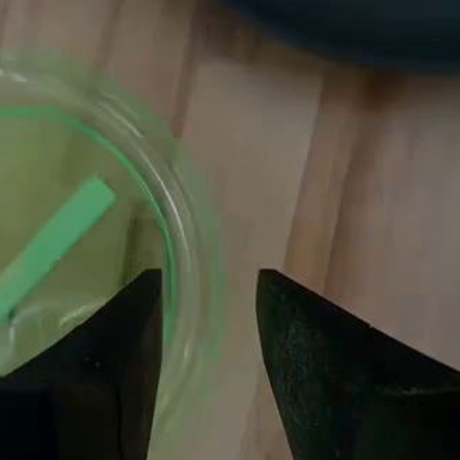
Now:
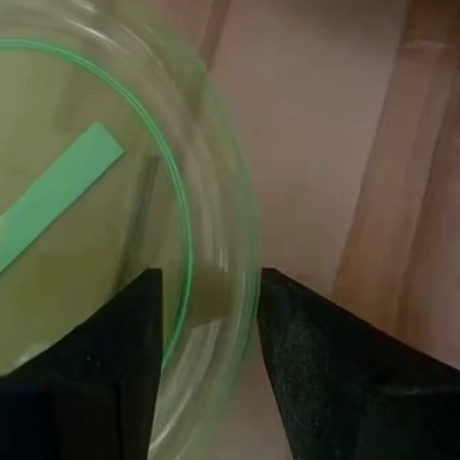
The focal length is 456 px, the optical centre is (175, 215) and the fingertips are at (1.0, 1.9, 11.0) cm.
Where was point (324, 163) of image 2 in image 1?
[266, 202]
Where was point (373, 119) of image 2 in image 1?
[300, 167]
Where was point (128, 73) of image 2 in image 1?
[115, 138]
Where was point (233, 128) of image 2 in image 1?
[199, 179]
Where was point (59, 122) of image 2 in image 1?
[62, 177]
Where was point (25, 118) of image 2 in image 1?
[35, 174]
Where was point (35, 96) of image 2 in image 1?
[42, 156]
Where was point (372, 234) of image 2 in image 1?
[302, 251]
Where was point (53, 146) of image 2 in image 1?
[60, 196]
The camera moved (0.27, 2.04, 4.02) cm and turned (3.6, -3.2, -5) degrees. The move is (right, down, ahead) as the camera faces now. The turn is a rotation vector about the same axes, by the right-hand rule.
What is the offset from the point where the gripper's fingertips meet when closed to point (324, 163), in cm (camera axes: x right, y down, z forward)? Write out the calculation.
In image 1: (266, 202)
Lens distortion: small
With the camera's turn undone = (266, 202) rotated by (-3.6, 3.2, 5) degrees = (292, 240)
Parallax in y = 240 - 163 = 77 px
Pixels from centre = 240 - 215 = 25 px
Depth = (focal length × move down - pixels from centre × move ahead) / parallax = (456 × 2.04 - 25 × 4.02) / 77 = (930.24 - 100.5) / 77 = 829.74 / 77 = 10.8 cm
Right of the camera = (x - centre x) × depth / focal length = (324 - 175) × 10.8 / 456 = 3.5 cm
Down from the camera = (y - centre y) × depth / focal length = (163 - 215) × 10.8 / 456 = -1.2 cm
From the fingertips = (right, down, depth) - fingertips = (3.5, -1.2, 10.8) - (1.0, 1.9, 11.0) = (2.5, -3.1, -0.2) cm
Between the fingers? no
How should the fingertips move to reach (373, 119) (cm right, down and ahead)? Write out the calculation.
In image 1: (300, 167)
Lens distortion: small
With the camera's turn undone = (300, 167) rotated by (-3.6, 3.2, 5) degrees = (330, 208)
Parallax in y = 208 - 119 = 89 px
Pixels from centre = 208 - 215 = -7 px
Depth = (focal length × move down - pixels from centre × move ahead) / parallax = (456 × 2.04 - (-7) × 4.02) / 89 = (930.24 - (-28.14)) / 89 = 958.38 / 89 = 10.8 cm
Right of the camera = (x - centre x) × depth / focal length = (373 - 175) × 10.8 / 456 = 4.7 cm
Down from the camera = (y - centre y) × depth / focal length = (119 - 215) × 10.8 / 456 = -2.3 cm
From the fingertips = (right, down, depth) - fingertips = (4.7, -2.3, 10.8) - (1.0, 1.9, 11.0) = (3.7, -4.2, -0.2) cm
Between the fingers? no
